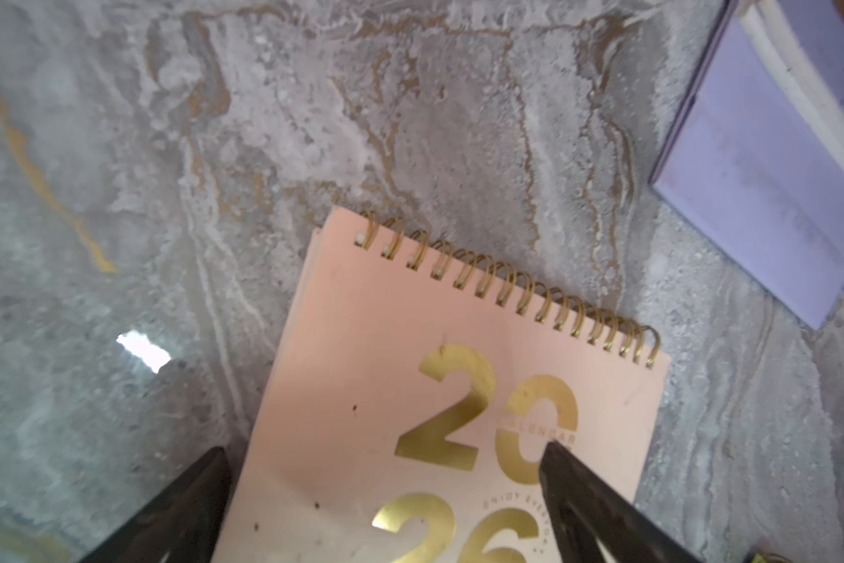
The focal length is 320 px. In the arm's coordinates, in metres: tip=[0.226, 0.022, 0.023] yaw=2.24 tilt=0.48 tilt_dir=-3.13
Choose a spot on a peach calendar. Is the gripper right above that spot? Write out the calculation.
Peach calendar: at (378, 368)
Where the gripper would land: (387, 459)
Offset right in the image ≈ -0.002 m
Offset up in the image ≈ 0.025 m
Image right, in the arm's axes = (cos(yaw), sin(yaw)) = (cos(2.24), sin(2.24)) = (-0.620, 0.784)
Image up, in the arm's axes = (-sin(yaw), cos(yaw)) = (-0.784, -0.620)
Move = offset right * image right + offset up * image up = -0.002 * (-0.620, 0.784) + 0.025 * (-0.784, -0.620) = (-0.018, -0.017) m
New position = tip + move = (0.226, 0.022) + (-0.018, -0.017) = (0.208, 0.005) m
Length of the move = sqrt((-0.018)^2 + (-0.017)^2) = 0.025 m
Lined up (within 0.02 m)? 0.025 >= 0.02, so no
